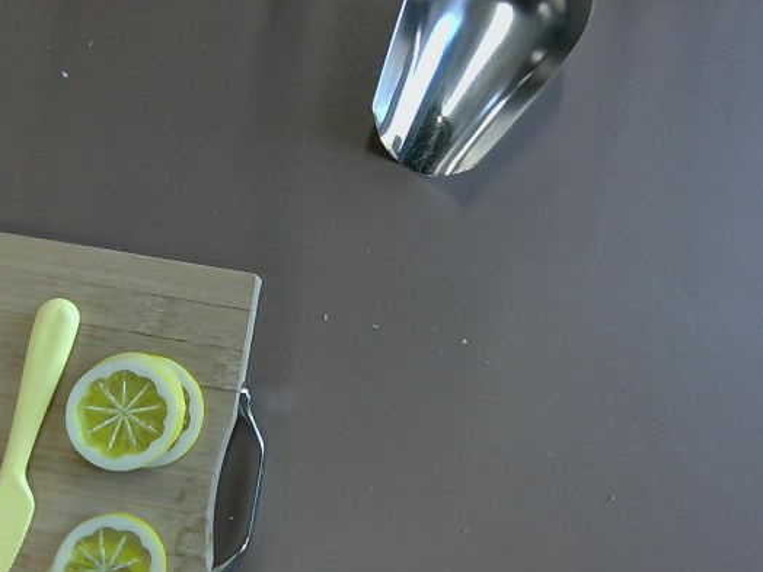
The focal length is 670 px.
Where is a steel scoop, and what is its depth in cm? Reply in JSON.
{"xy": [478, 54], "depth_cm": 37.2}
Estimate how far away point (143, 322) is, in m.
0.363
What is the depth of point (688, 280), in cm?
39.2
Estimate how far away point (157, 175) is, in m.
0.386
